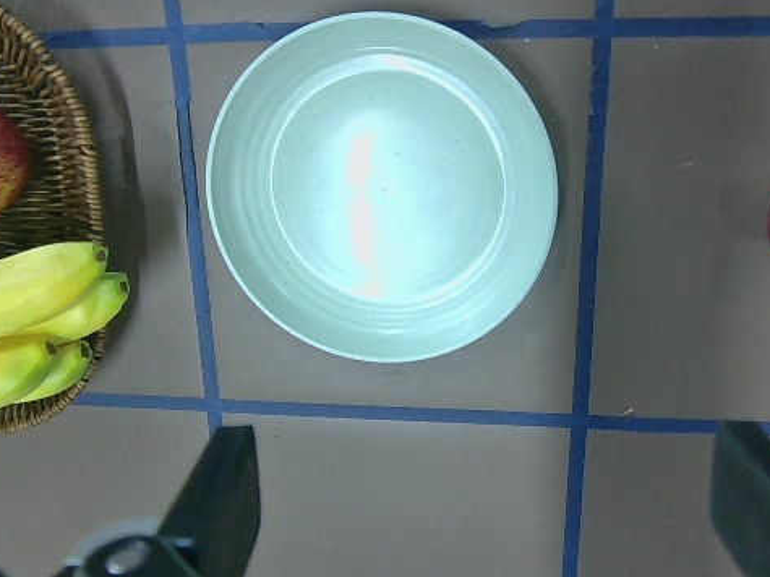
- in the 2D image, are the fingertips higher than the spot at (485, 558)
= yes
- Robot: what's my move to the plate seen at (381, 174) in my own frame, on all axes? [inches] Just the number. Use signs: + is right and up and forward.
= -1.8, +1.0, +11.3
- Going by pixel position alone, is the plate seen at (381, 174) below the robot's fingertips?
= no
